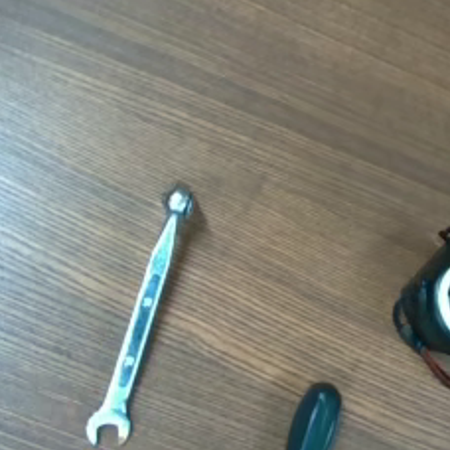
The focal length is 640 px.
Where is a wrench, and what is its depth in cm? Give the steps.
Location: (111, 415)
Opposite edges: (109, 424), (175, 187)
Apparent size = sqrt((175 - 109)^2 + (424 - 187)^2) = 246 px
Physical size: about 12.1 cm
Distance = focal length * physical size / apparent size = 640 * 12.1 / 246 = 31.5 cm
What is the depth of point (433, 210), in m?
0.379
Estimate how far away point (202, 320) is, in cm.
33.0
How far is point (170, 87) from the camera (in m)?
0.362
